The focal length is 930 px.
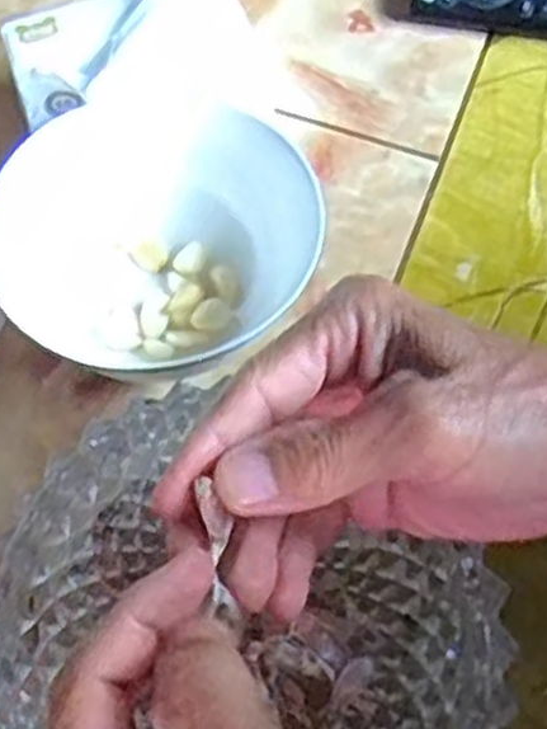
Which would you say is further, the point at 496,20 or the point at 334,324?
the point at 496,20

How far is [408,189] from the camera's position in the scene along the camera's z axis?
1.564 ft

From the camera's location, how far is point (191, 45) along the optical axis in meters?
0.45

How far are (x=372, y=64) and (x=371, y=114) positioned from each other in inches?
1.58

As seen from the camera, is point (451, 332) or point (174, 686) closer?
point (174, 686)

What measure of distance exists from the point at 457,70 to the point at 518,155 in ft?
0.22

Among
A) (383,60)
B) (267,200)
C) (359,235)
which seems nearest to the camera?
(267,200)

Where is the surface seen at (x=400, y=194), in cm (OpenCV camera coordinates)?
(6.5, -8.7, 47.5)

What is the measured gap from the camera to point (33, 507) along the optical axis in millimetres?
368

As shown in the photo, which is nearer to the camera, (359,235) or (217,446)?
(217,446)

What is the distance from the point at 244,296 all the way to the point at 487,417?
0.17m

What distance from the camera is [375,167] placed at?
48.4 centimetres

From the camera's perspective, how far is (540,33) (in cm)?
52.3

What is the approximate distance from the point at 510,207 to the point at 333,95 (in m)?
0.12

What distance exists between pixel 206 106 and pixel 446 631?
259mm

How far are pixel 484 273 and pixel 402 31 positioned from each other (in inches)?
6.71

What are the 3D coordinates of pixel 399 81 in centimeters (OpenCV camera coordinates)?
(7.1, -15.8, 51.2)

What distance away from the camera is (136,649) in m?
0.25

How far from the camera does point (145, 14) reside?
434mm

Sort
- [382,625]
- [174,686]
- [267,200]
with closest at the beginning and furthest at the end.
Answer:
[174,686], [382,625], [267,200]

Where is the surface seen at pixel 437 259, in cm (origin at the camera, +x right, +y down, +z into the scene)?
(8.0, -5.2, 45.9)

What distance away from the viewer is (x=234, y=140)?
41.5 centimetres

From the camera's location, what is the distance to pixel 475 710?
1.125ft
